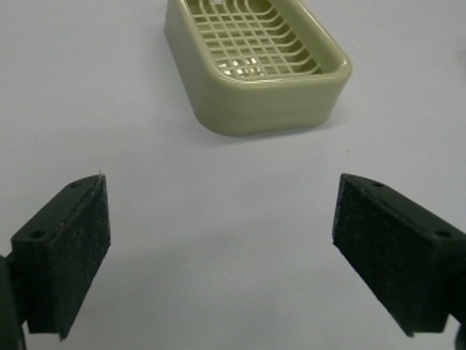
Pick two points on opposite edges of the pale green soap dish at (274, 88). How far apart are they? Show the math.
Physical span: about 9.8 cm
Edge pixels: (178, 67), (350, 67)
Span in pixels = 350 - 178 = 172 px
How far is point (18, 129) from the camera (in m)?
0.17
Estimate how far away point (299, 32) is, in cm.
20.3
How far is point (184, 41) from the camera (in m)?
0.19
